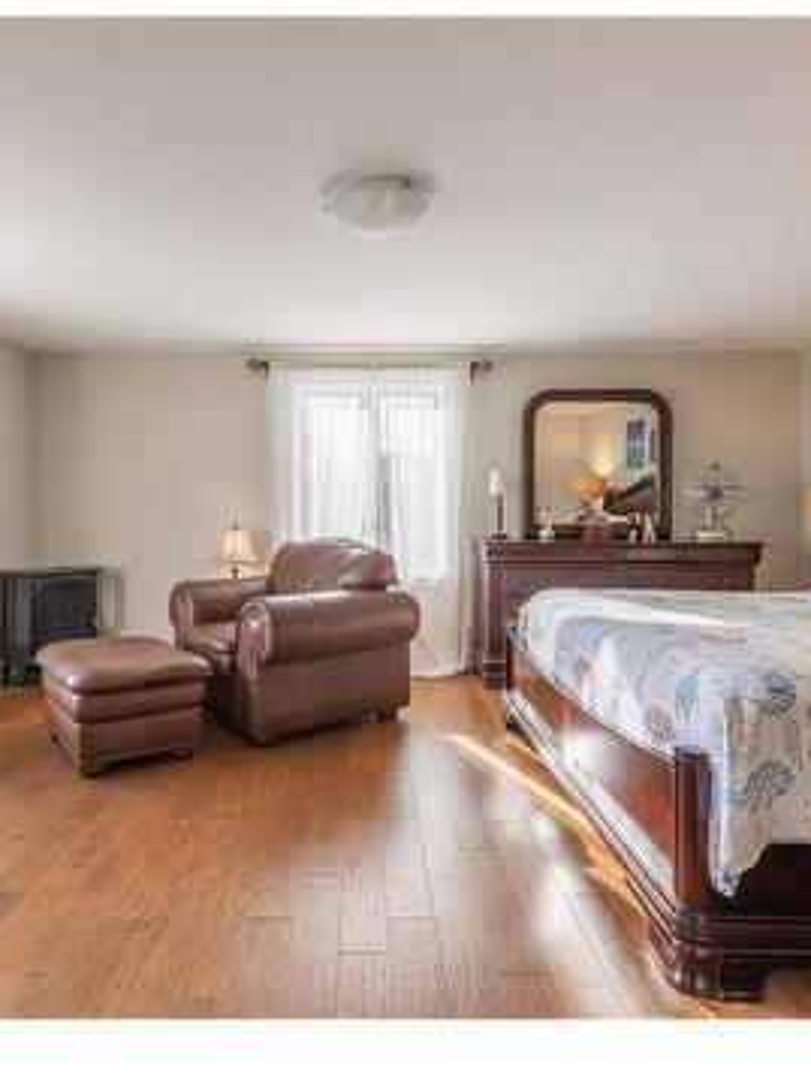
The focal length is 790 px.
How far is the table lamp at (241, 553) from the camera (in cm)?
522.3
